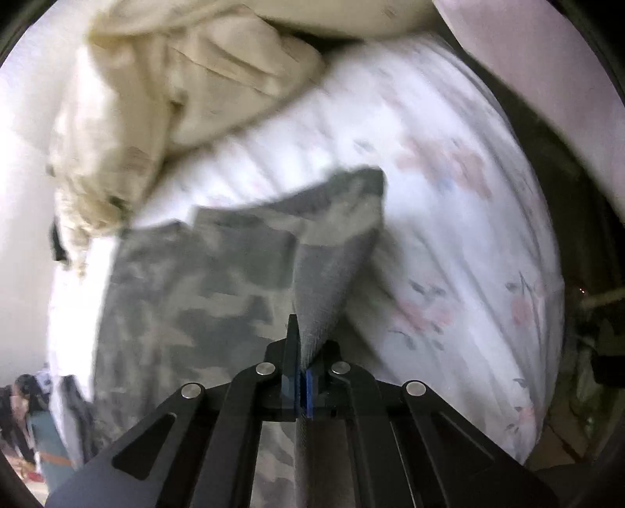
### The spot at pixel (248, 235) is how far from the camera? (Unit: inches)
8.6

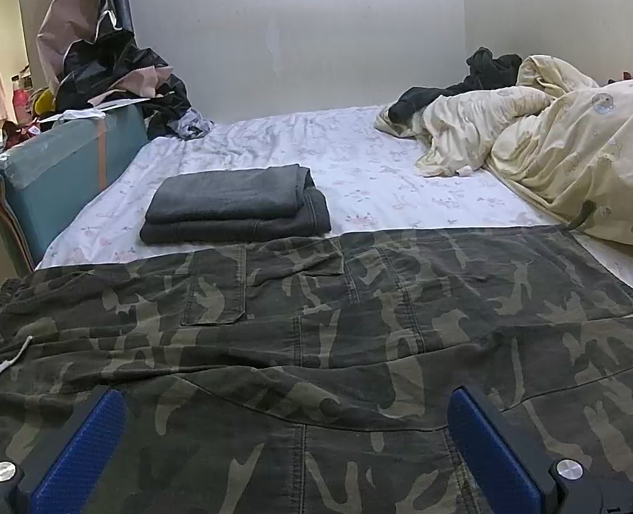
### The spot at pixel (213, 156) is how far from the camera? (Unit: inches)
43.8

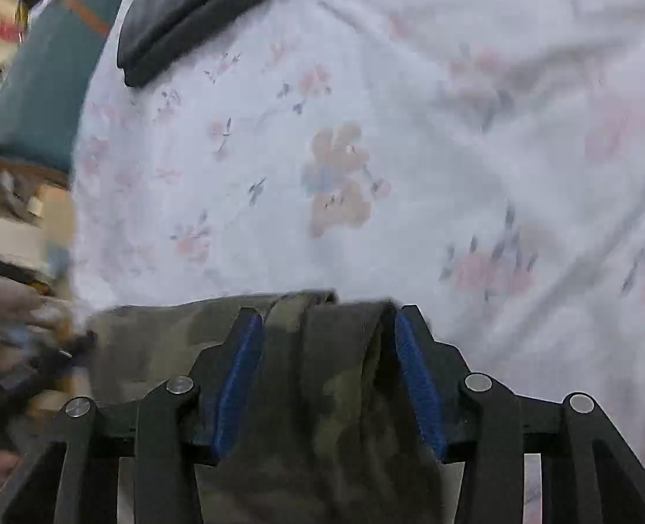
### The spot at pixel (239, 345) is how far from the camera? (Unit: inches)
3.9

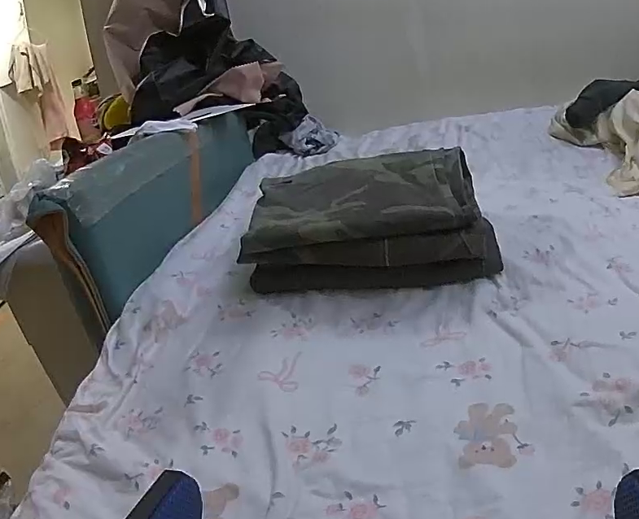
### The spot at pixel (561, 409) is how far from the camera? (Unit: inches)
14.3

